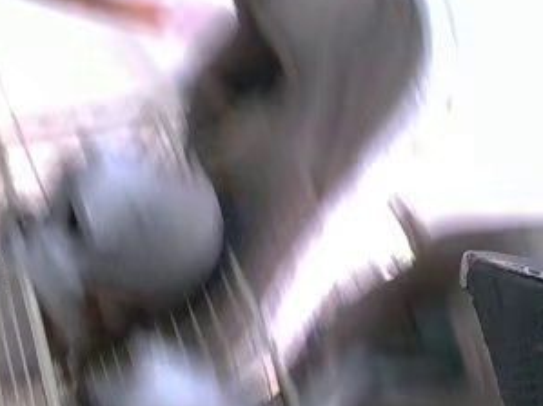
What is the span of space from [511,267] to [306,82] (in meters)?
0.172

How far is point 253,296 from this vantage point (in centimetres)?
29.2

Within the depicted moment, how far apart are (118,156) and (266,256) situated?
7.1 centimetres

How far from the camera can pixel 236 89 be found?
0.306 meters

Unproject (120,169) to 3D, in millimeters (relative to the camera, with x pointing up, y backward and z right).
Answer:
(13, -261, -56)

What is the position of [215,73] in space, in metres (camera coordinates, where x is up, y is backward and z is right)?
(0.057, -0.314, -0.025)

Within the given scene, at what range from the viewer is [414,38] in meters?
0.264

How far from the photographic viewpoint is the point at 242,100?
30.4cm

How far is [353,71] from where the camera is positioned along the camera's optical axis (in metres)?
0.261

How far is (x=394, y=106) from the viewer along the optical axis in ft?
0.878

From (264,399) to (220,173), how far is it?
103mm

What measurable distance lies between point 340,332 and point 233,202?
77 mm

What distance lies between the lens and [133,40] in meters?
0.858

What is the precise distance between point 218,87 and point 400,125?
85 millimetres

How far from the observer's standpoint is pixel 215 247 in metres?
0.279

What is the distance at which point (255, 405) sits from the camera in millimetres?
233

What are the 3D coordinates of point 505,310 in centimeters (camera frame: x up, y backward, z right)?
(-1.5, -9.9, 3.1)

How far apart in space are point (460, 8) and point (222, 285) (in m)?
0.138
